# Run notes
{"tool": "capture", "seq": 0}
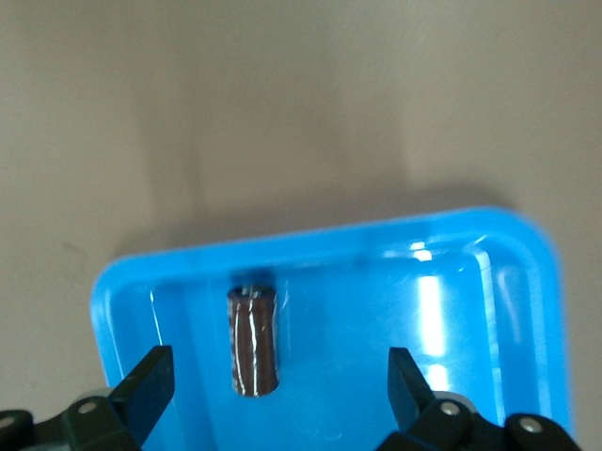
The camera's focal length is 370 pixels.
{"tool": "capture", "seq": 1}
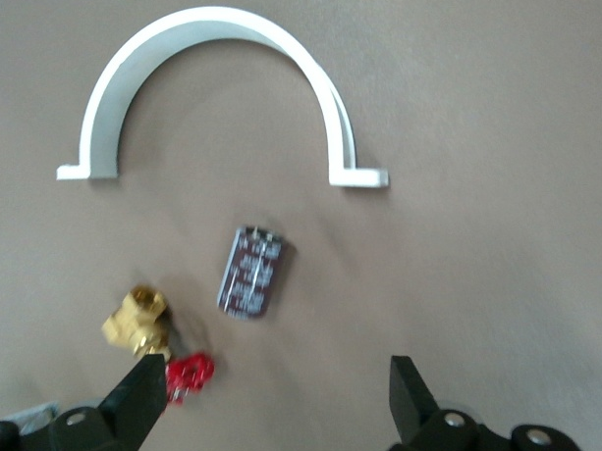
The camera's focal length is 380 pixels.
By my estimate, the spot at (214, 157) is 0.233 metres from the camera.
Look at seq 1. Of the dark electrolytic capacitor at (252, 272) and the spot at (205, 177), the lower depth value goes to the dark electrolytic capacitor at (252, 272).
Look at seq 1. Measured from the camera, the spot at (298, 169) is 0.219 metres away.
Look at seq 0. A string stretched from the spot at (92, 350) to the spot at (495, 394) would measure 0.273 metres.
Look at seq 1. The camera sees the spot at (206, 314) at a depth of 0.246 metres.
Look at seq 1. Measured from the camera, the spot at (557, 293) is 0.190 metres away.
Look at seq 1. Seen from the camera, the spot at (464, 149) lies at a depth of 0.195 metres.
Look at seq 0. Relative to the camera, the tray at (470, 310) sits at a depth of 0.209 metres.
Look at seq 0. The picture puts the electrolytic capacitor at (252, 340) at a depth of 0.208 metres.
